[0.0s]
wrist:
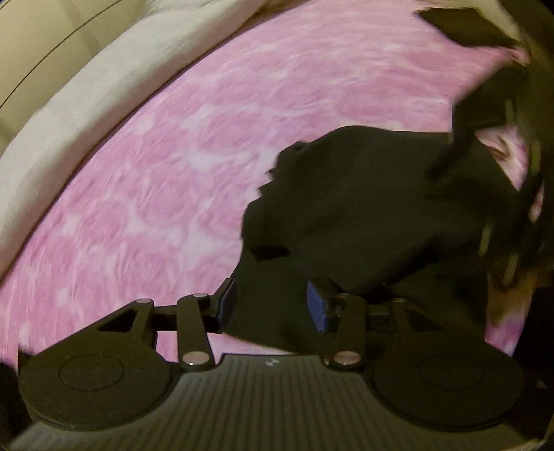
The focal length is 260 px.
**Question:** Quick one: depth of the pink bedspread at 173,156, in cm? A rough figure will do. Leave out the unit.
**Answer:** 45

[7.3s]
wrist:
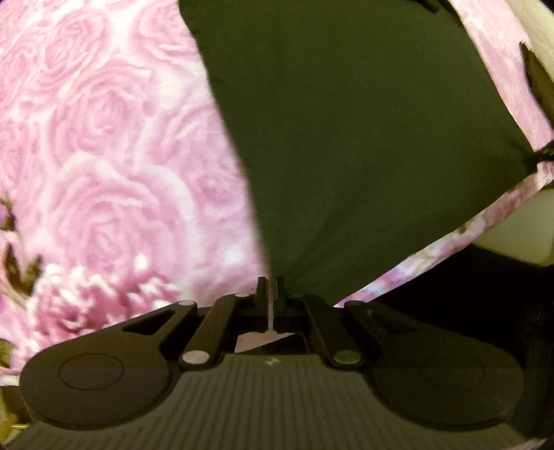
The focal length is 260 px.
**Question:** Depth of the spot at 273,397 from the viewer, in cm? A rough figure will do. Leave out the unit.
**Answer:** 5

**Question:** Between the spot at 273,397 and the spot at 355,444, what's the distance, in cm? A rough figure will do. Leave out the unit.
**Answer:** 2

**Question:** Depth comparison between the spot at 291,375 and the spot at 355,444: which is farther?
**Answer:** spot at 291,375

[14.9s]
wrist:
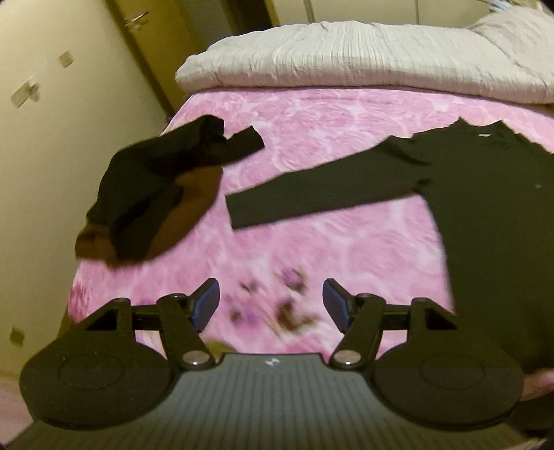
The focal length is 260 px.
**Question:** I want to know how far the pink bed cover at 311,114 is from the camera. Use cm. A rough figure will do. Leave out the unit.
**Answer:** 70

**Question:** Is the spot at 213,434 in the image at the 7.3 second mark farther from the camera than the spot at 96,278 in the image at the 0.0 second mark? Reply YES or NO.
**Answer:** NO.

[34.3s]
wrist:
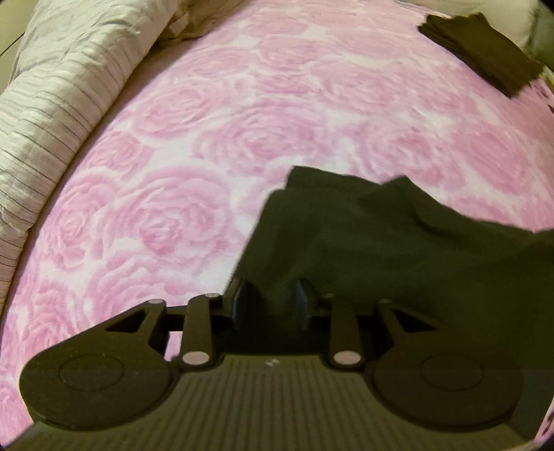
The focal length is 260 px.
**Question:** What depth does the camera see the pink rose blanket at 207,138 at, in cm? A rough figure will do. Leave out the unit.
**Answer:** 25

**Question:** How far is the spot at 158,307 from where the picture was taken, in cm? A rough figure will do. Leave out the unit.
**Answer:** 9

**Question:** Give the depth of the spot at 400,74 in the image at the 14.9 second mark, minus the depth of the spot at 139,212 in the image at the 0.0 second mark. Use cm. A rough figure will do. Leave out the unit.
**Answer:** 22

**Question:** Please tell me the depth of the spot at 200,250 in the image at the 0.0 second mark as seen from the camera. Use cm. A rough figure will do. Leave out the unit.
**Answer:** 36

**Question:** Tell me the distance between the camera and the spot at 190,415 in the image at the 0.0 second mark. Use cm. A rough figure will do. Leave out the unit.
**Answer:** 4

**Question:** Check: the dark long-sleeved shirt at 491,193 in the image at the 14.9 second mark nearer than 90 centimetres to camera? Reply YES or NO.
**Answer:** YES.

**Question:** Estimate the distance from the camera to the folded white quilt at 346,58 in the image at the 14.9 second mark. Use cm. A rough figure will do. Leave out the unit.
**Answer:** 68

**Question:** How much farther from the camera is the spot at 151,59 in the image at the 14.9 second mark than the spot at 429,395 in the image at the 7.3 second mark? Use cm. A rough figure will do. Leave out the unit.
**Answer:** 137

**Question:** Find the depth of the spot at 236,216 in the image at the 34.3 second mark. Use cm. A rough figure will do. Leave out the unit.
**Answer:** 22

